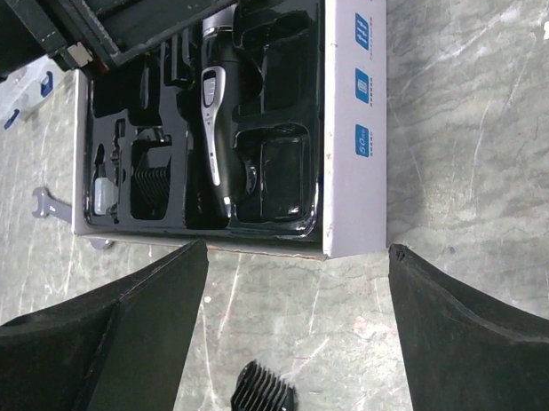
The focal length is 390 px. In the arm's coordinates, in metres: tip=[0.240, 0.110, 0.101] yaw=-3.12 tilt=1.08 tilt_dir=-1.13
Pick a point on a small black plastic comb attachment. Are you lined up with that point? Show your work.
Small black plastic comb attachment: at (265, 396)
Where the gripper would land, going straight down: (342, 246)
Offset right in the picture ≈ -0.099 m
Offset up in the picture ≈ -0.111 m
Picture right, in the arm's axes = (cos(yaw), sin(yaw)) = (cos(-3.12), sin(-3.12)) = (-1.000, -0.022)
Picture up, in the arm's axes = (-sin(yaw), cos(yaw)) = (0.022, -1.000)
Move = offset right * picture right + offset up * picture up = -0.099 * (-1.000, -0.022) + (-0.111) * (0.022, -1.000) = (0.097, 0.113) m
Target = tip + move = (0.240, 0.110) + (0.097, 0.113) = (0.337, 0.223) m
Length of the move = sqrt(0.097^2 + 0.113^2) = 0.149 m
Lined up (within 0.02 m)? 0.149 >= 0.02, so no
